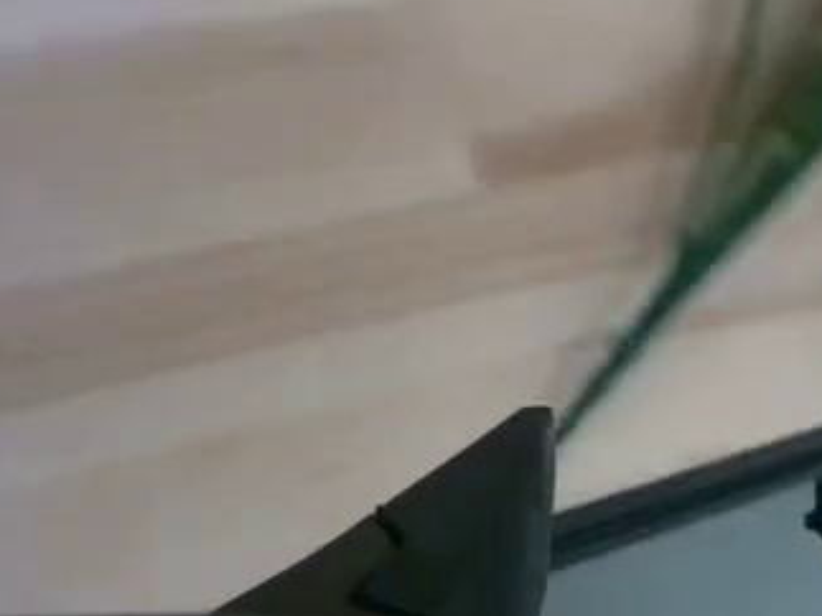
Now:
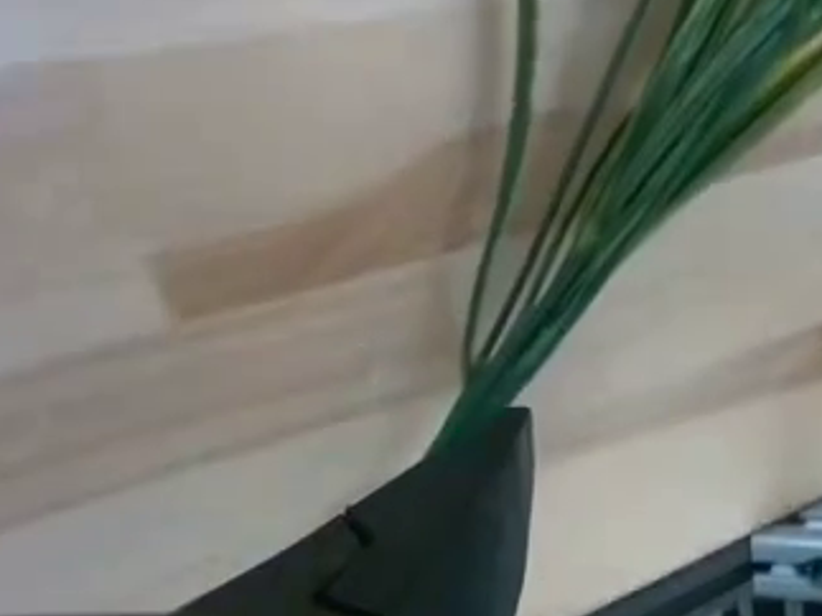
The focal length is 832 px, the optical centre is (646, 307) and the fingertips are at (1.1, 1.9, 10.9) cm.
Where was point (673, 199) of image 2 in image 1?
out of view
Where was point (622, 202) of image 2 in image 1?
[818, 124]
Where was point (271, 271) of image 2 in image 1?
[547, 154]
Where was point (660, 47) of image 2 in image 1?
out of view
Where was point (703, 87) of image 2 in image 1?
out of view
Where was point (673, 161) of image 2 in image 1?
out of view
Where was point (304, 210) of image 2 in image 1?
[576, 110]
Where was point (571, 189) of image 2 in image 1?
[774, 112]
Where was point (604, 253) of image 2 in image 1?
[795, 163]
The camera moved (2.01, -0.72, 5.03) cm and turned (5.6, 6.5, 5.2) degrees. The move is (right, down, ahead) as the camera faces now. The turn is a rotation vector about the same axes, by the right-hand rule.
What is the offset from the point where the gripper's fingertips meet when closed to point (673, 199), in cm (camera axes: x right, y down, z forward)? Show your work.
In image 1: out of view, so can't triangulate
Depth ≈ 18.0 cm
Right of the camera = (x - centre x) · depth / focal length = (673 - 646) · 18.0 / 832 = 0.6 cm
Down from the camera = (y - centre y) · depth / focal length = (199 - 307) · 18.0 / 832 = -2.3 cm
Offset = (right, down, depth) - fingertips = (0.6, -2.3, 18.0) - (1.1, 1.9, 10.9) = (-0.5, -4.2, 7.1) cm
If I closed now, would that point be between the fingertips? no
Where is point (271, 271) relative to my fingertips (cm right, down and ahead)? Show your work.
In image 1: (547, 154)
Lens distortion: small
Corrected for the turn = (547, 154) rotated by (-5.6, -6.5, -5.2) degrees = (441, 248)
Parallax in x = 441 - 271 = 170 px
Pixels from centre = 441 - 646 = -205 px
Depth = (focal length · move right - pixels from centre · move ahead) / parallax = (832 · 2.01 - (-205) · 5.03) / 170 = (1672.32 - (-1031.15)) / 170 = 2703.47 / 170 = 15.9 cm
Right of the camera = (x - centre x) · depth / focal length = (271 - 646) · 15.9 / 832 = -7.2 cm
Down from the camera = (y - centre y) · depth / focal length = (271 - 307) · 15.9 / 832 = -0.7 cm
Offset = (right, down, depth) - fingertips = (-7.2, -0.7, 15.9) - (1.1, 1.9, 10.9) = (-8.3, -2.6, 5.0) cm
If I closed now, would that point be between the fingertips? no
